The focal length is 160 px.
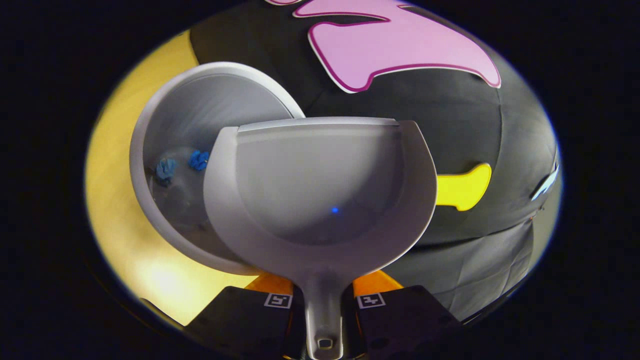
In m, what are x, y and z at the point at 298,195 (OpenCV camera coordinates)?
(-0.020, 0.012, 0.141)

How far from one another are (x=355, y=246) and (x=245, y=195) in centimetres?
11.3

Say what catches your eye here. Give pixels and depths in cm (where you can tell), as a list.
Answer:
- dustpan [320,200]: 14.0 cm
- bin [149,150]

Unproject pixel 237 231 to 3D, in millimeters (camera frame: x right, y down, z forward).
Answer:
(-67, 44, 112)

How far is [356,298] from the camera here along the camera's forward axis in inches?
2.58

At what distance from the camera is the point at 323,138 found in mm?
141

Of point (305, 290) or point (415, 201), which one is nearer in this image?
point (305, 290)

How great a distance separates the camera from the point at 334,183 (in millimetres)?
142

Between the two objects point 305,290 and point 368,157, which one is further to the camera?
point 368,157

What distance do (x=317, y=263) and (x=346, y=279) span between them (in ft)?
0.095

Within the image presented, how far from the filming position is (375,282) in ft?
0.263

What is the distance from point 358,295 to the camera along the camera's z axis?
0.220 feet

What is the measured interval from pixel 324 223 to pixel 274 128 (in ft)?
0.363

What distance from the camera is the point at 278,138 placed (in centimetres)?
14.3

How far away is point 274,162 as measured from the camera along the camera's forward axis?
5.64 inches

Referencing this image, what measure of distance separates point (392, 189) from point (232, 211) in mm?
148

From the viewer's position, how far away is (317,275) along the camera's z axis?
0.315 feet
